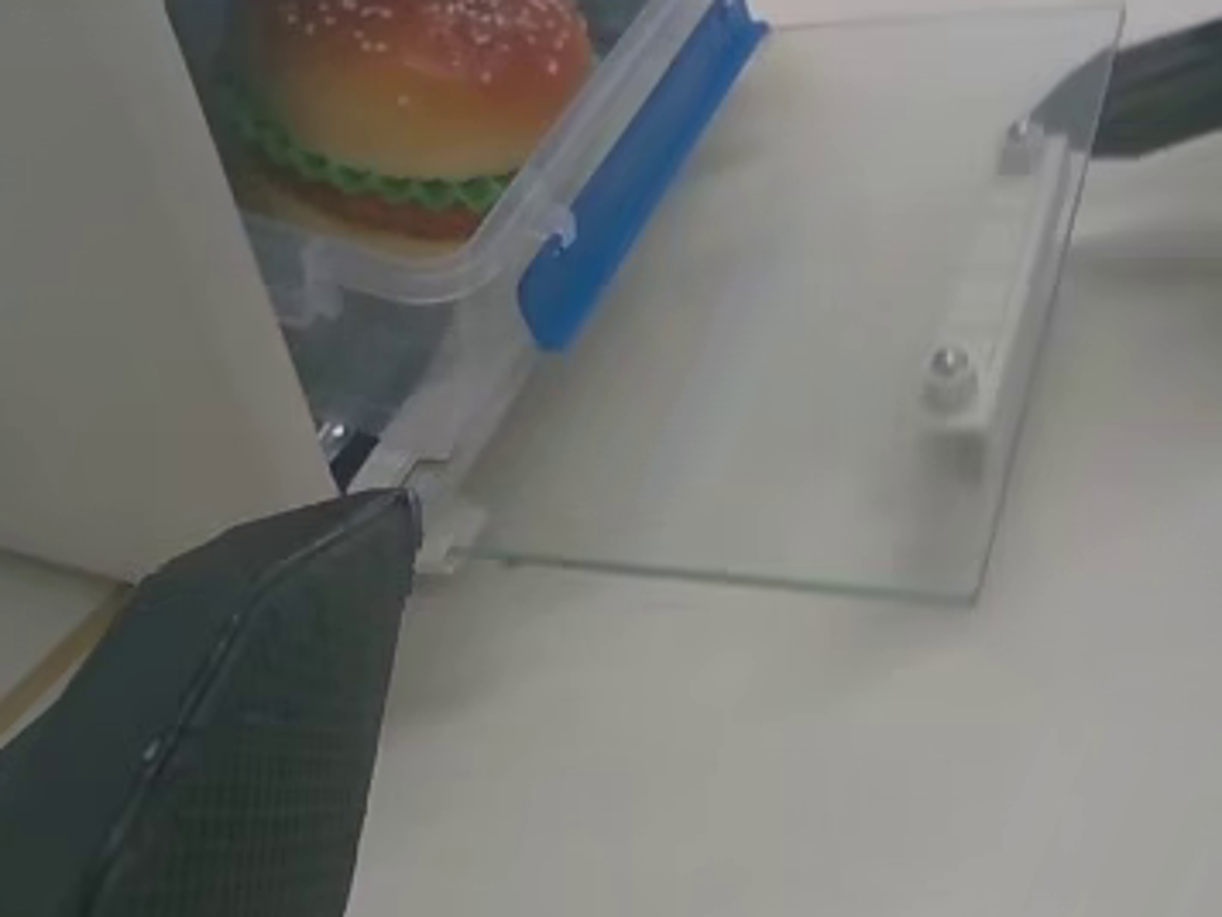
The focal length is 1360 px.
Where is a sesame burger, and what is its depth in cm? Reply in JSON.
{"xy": [413, 46], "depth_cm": 29.7}
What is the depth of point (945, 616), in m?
0.32
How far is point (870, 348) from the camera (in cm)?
37.3
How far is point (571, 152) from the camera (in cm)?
30.3
